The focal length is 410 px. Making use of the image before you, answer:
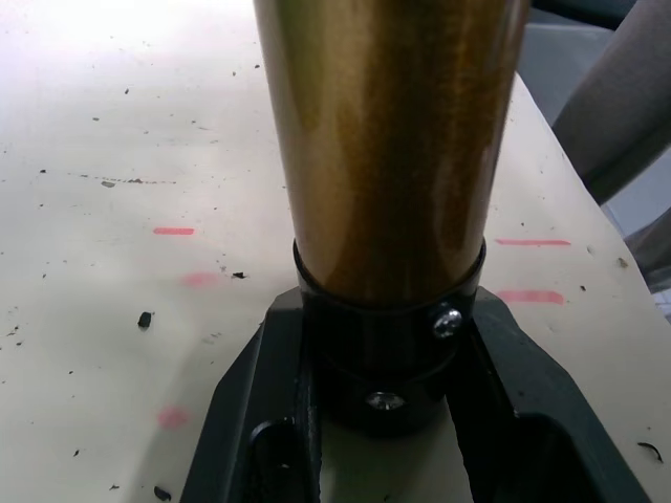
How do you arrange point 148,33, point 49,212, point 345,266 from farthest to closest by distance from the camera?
point 148,33
point 49,212
point 345,266

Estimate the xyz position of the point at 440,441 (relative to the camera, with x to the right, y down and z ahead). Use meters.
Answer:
(0.022, 0.040, 0.085)

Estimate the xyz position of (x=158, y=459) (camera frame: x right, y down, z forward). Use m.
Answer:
(-0.036, 0.043, 0.083)

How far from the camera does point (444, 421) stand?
0.088 metres

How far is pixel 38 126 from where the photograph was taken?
156 millimetres

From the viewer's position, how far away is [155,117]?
0.534 ft

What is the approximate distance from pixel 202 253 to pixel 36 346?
0.045 metres

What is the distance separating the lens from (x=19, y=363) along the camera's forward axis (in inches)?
3.70

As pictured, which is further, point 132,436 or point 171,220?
point 171,220

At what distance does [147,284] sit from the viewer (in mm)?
110

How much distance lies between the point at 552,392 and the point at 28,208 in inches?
5.81

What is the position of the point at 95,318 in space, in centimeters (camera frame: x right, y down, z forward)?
(-6.0, 1.7, 10.3)

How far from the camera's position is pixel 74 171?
0.458ft

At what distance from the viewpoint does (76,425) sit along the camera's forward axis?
0.085 meters

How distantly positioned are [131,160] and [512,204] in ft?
0.433

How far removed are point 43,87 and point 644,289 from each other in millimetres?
236

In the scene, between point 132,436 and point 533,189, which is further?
point 533,189

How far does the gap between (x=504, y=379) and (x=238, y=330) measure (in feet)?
0.207

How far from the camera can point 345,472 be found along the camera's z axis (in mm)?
82

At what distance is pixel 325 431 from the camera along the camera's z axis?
0.085 meters

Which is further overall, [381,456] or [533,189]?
[533,189]

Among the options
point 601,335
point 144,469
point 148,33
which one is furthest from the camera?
point 148,33

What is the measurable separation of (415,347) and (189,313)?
0.063 m
